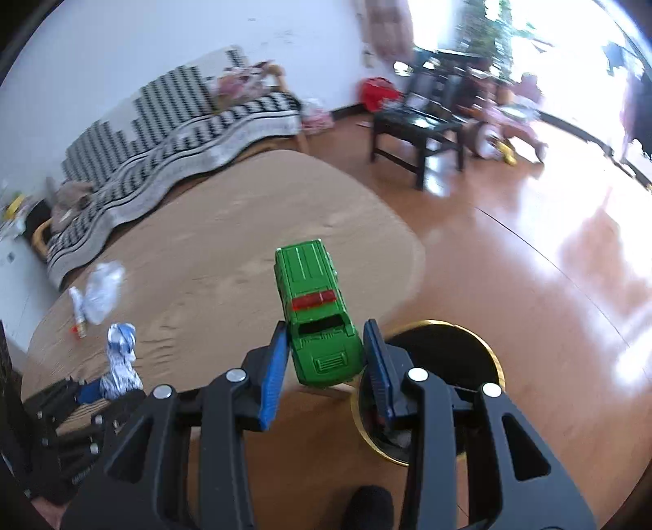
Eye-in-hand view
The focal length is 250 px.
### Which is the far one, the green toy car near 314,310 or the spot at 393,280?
The spot at 393,280 is the farther one.

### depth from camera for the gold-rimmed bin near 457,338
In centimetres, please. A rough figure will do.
The gold-rimmed bin near 457,338 sits about 39 centimetres away.

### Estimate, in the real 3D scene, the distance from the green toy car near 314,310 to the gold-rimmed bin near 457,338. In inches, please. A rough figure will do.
I get 15 inches.

